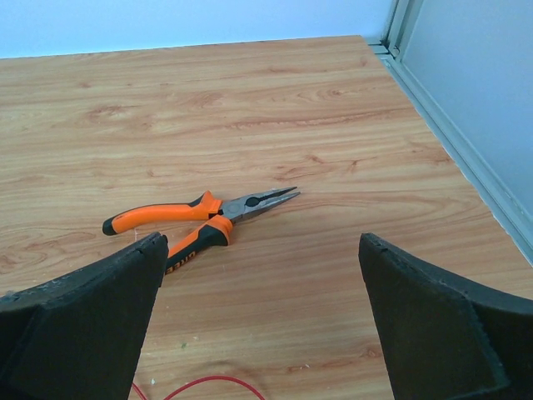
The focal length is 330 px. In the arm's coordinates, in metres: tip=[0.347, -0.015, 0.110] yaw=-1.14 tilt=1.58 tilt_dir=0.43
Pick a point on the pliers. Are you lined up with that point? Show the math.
Pliers: pixel (222, 214)
Spot straight below the gripper: (255, 319)
Error right in the picture ~ -0.027 m
Error up in the picture ~ 0.077 m
Picture right, in the arm's axes = (cos(yaw), sin(yaw)) = (cos(-1.14), sin(-1.14)) = (0.418, -0.909)
Picture up, in the arm's axes = (-sin(yaw), cos(yaw)) = (0.909, 0.418)
Move = error right * picture right + error up * picture up = -0.027 * (0.418, -0.909) + 0.077 * (0.909, 0.418) = (0.059, 0.057) m
New position = tip + move = (0.347, -0.015) + (0.059, 0.057) = (0.406, 0.042) m
Distance to move = sqrt(0.059**2 + 0.057**2) = 0.082 m
Lined up (within 0.02 m)? 0.082 >= 0.02, so no
